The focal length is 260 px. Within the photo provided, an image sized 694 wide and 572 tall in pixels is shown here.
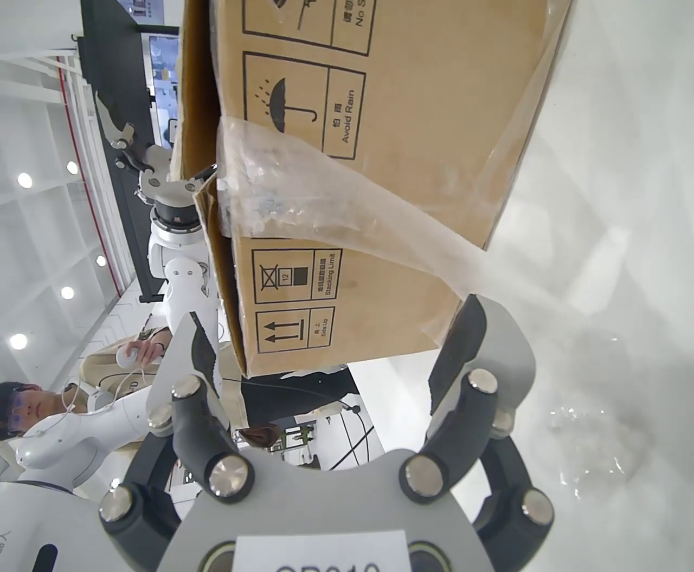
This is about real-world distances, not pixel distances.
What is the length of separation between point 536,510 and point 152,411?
10.7cm

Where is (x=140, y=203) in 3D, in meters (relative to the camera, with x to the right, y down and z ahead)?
(-0.568, -0.233, 0.716)

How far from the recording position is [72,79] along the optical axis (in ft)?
10.390

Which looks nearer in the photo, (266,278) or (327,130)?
(327,130)

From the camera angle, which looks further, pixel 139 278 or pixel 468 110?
pixel 139 278

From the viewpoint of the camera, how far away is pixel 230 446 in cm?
6.6

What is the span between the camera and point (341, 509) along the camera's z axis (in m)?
0.053

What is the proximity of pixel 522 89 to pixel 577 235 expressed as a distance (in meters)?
0.077

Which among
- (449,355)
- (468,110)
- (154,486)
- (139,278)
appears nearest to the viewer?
(154,486)

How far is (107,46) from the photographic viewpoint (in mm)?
521

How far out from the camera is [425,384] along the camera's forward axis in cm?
25.5

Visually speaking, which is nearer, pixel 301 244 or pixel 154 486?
pixel 154 486

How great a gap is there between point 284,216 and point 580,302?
147 millimetres

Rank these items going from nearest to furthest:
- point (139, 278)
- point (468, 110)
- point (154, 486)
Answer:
point (154, 486)
point (468, 110)
point (139, 278)

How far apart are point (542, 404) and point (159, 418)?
0.183 meters

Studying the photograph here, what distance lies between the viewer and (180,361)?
9.0cm

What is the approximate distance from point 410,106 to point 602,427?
0.570ft

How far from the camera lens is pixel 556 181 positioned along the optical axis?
12.3 centimetres

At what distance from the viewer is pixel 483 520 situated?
6.5 centimetres

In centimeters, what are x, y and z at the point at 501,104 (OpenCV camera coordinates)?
(8.0, -9.0, 12.2)

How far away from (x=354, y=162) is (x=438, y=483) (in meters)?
0.121

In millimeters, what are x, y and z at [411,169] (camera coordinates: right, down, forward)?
(36, -58, 130)

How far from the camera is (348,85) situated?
10.2 centimetres
